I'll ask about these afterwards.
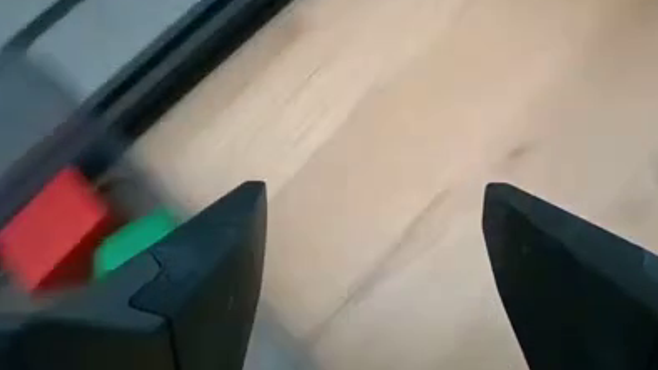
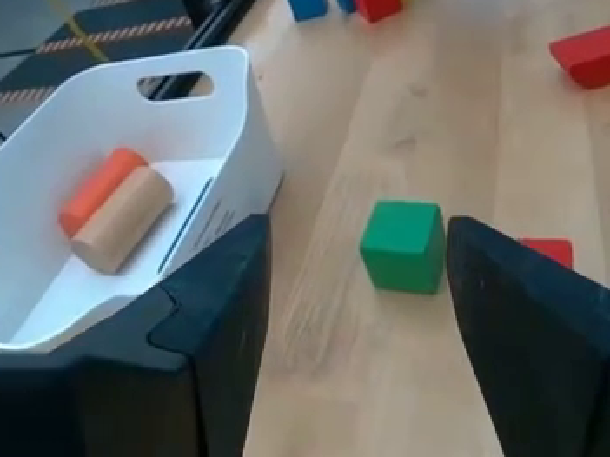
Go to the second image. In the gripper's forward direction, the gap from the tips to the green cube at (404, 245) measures 0.117 meters.
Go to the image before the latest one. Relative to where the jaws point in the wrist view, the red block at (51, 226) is 0.052 meters down.
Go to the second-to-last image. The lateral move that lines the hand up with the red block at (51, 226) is 0.114 meters left.
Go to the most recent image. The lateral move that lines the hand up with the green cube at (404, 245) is 0.029 meters right.
